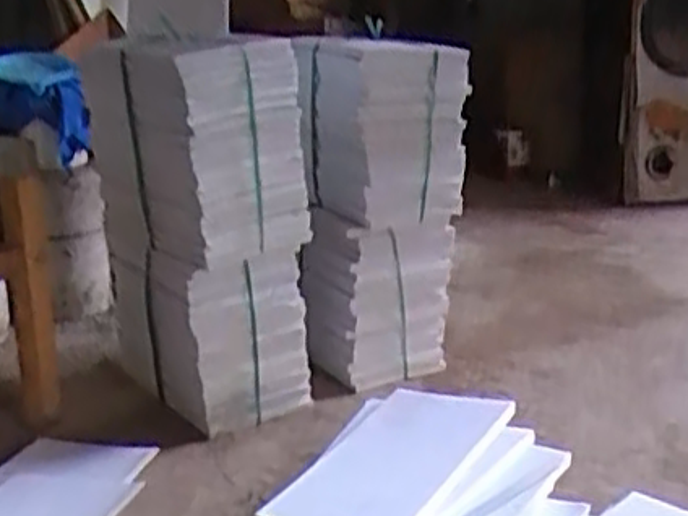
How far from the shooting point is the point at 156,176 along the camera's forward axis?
1.223 meters

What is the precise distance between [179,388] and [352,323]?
9.90 inches

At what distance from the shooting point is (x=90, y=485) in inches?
42.41

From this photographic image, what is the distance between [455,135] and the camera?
1.328 m

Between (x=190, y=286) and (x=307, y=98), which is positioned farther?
(x=307, y=98)

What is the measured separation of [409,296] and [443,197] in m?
0.160

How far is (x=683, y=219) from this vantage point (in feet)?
6.939

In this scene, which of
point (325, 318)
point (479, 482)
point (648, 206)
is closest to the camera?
point (479, 482)

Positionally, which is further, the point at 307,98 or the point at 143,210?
the point at 307,98

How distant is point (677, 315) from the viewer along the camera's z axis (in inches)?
63.43

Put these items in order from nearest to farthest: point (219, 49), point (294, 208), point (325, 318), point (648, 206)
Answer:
point (219, 49), point (294, 208), point (325, 318), point (648, 206)

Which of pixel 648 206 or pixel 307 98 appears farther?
pixel 648 206

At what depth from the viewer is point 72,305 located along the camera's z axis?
1.714 meters

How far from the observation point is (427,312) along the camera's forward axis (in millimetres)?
1391

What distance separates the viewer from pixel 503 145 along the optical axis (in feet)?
9.036

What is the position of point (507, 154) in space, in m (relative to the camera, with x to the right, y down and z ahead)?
(0.459, -0.290, 2.731)

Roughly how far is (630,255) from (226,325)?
1.057 meters

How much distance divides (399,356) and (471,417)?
363mm

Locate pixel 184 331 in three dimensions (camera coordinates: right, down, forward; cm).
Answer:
(-19.8, 9.1, 120.9)

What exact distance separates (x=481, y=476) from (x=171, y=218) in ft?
1.685

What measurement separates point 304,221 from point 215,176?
0.162 m

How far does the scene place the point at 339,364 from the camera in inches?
54.80

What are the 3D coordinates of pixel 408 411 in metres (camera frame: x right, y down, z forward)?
(0.067, 0.161, 1.020)
